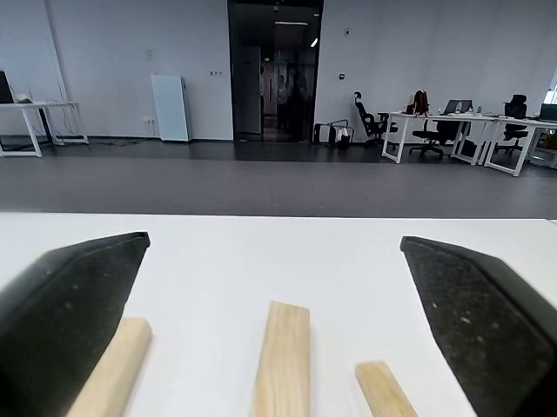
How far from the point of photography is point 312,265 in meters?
0.337

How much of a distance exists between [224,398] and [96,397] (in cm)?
8.0

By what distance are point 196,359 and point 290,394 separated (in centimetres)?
8.5

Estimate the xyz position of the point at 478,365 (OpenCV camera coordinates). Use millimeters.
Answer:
(47, 33, 61)

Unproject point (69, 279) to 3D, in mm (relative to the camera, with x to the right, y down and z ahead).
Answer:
(-48, 13, 61)

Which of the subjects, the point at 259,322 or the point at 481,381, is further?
the point at 259,322

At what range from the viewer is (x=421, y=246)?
0.277ft

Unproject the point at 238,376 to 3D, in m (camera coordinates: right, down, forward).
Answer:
(-0.028, 0.114, 0.197)

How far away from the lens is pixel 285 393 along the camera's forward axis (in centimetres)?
16.5

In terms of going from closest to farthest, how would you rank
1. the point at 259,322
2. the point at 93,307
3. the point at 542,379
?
the point at 542,379, the point at 93,307, the point at 259,322

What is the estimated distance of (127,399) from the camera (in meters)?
0.181

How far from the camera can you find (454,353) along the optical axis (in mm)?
69

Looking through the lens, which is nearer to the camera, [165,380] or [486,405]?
[486,405]

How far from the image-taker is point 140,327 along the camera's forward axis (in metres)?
0.212

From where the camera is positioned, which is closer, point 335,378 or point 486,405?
point 486,405

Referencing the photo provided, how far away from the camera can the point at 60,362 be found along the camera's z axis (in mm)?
57

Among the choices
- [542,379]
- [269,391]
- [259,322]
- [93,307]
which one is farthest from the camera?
[259,322]

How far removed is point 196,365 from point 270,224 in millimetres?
270

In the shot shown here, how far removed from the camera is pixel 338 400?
181mm

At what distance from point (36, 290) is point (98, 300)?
0.78 inches

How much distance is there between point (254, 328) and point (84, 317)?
190 millimetres

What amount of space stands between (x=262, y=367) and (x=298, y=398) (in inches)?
1.18

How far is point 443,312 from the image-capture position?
73 mm
